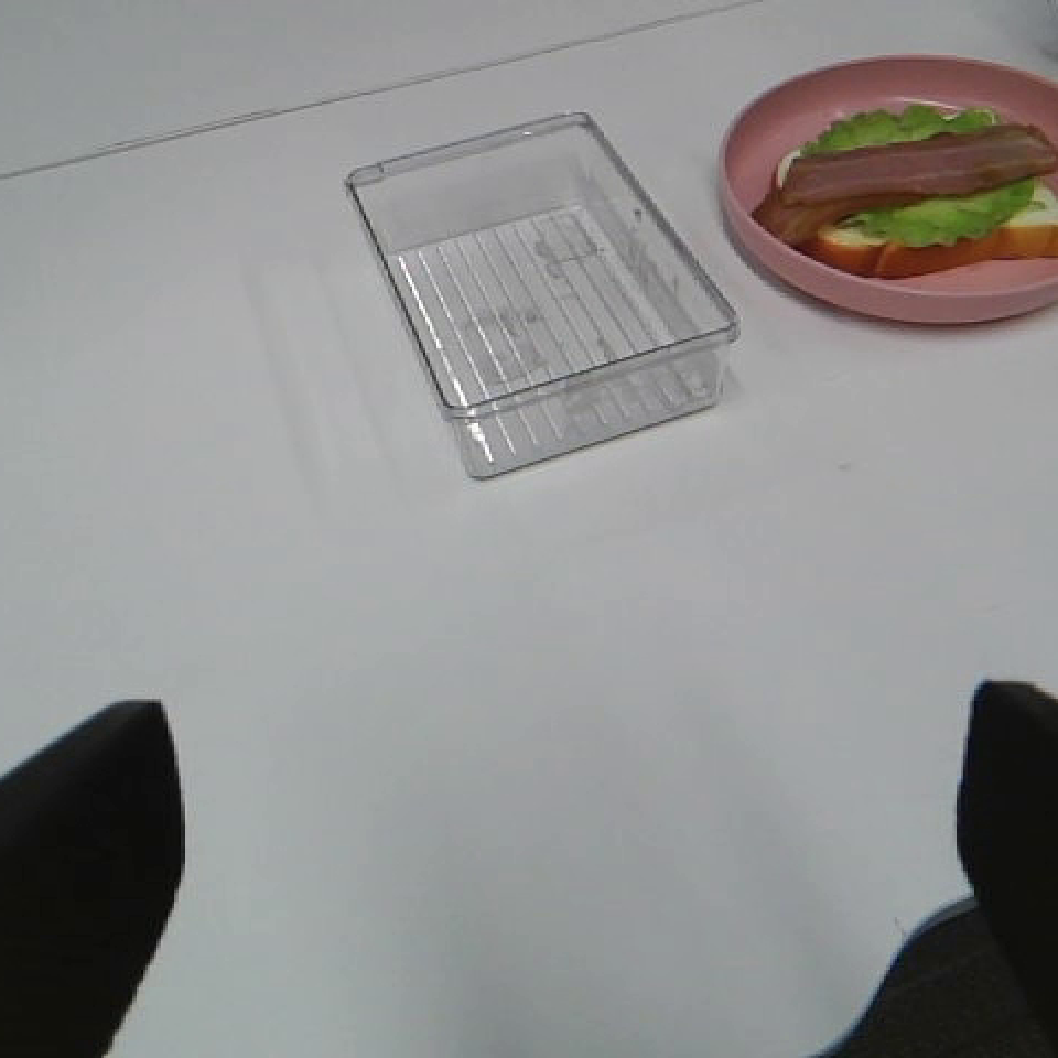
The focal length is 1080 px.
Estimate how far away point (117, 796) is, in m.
0.10
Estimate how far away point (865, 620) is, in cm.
41.8
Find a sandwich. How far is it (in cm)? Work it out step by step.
Position in the image: (913, 192)
Edge pixels: (754, 210), (1049, 172)
Span in pixels = √((1049 - 754)² + (210 - 172)²) = 297 px
Real span ≈ 14.6 cm
Depth = focal length · real span / span in pixels = 1080 · 14.6 / 297 = 53.1 cm
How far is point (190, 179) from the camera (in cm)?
63.9
